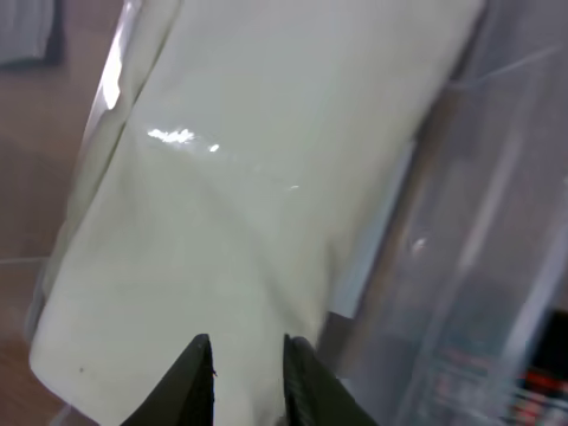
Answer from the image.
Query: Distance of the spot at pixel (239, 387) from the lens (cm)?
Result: 21.2 cm.
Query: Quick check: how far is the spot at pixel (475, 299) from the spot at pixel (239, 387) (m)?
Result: 0.161 m.
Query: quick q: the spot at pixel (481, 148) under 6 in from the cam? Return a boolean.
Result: False
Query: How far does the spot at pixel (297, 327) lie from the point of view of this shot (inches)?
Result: 8.5 in.
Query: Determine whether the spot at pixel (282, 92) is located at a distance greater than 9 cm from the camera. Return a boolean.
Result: True
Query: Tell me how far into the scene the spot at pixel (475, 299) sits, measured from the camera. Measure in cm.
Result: 25.8 cm.
